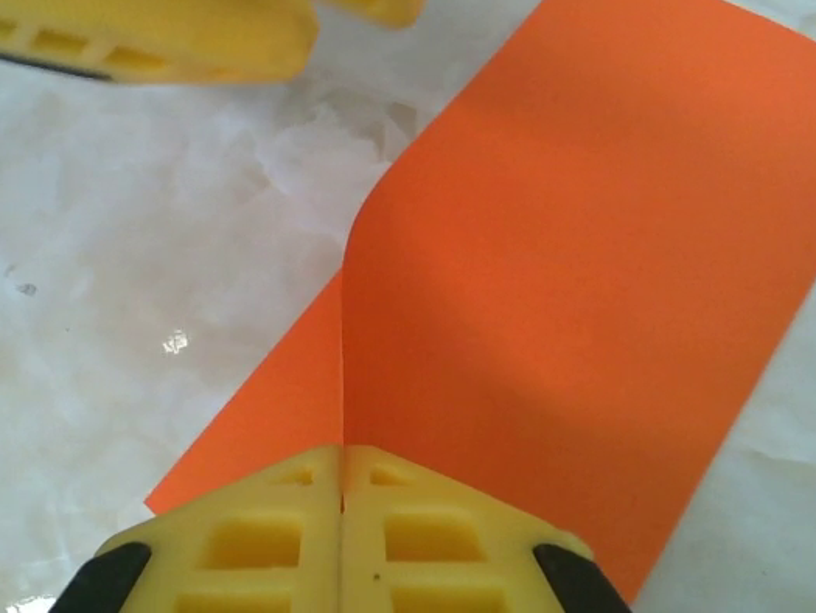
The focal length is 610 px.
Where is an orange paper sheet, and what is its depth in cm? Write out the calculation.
Pixel: (582, 266)
Edges: (364, 208), (734, 418)
Size in pixels = sqrt((734 - 364)^2 + (418 - 208)^2) = 425 px
True size ≈ 10.1 cm
Depth = focal length * true size / size in pixels = 610 * 10.1 / 425 = 14.5 cm
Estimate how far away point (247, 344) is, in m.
0.158
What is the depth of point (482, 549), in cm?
6.4
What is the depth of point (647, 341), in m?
0.143
